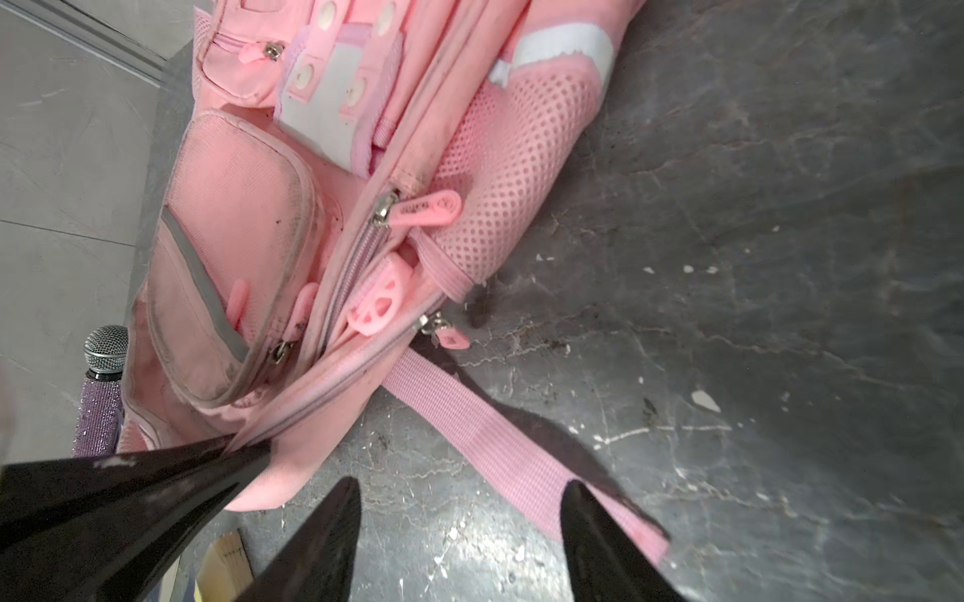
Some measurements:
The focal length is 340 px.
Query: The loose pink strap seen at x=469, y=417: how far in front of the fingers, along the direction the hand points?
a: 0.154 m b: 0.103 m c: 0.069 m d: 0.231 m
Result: c
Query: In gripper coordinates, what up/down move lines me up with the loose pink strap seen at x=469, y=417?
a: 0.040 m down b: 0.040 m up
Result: a
